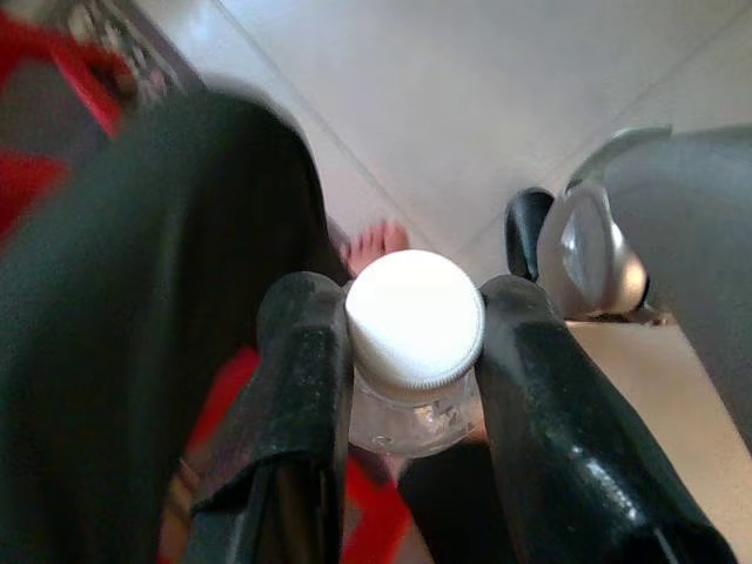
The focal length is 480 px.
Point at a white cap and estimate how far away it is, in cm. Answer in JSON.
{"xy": [414, 306], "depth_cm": 8.9}
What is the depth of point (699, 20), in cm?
54.7
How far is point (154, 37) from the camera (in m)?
0.690
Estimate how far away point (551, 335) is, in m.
0.072
